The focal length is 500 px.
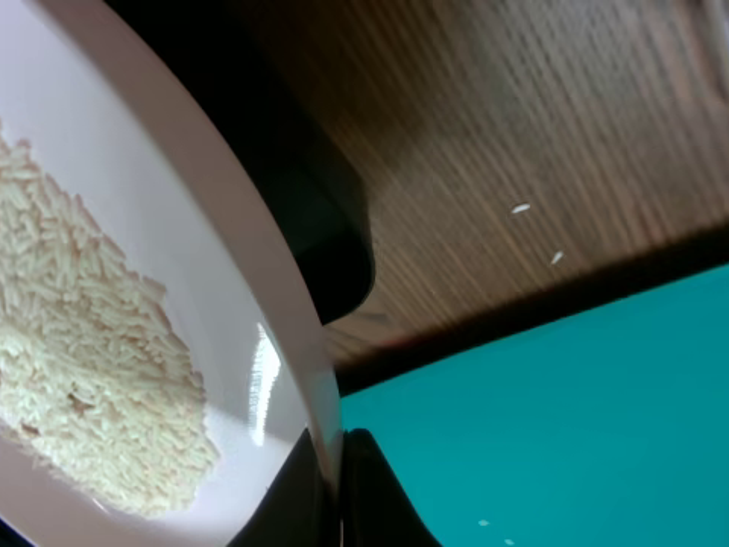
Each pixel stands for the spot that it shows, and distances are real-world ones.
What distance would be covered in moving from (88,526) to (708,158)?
23.1 centimetres

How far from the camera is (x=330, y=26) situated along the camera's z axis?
15.2 centimetres

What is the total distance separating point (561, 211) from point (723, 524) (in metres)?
0.24

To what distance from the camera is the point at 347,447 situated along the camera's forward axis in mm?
81

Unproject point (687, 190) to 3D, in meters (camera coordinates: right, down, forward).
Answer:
(0.110, -0.028, 0.173)

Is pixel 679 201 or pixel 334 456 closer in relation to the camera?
pixel 334 456

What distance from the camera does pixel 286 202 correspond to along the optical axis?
15.8 cm

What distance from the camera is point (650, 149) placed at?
0.17 meters

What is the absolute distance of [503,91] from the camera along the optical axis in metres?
0.16

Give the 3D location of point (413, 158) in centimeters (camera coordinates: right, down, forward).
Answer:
(1.7, -4.1, 17.7)

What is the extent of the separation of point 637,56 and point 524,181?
0.160 feet

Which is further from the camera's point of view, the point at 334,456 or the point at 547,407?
the point at 547,407

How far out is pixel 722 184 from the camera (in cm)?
17.1

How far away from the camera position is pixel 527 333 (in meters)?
0.22

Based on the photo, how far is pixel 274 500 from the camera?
6.4cm

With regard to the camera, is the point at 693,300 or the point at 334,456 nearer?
the point at 334,456

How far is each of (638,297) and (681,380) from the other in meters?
0.06

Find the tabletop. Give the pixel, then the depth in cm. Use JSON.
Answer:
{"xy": [533, 108], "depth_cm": 16.2}
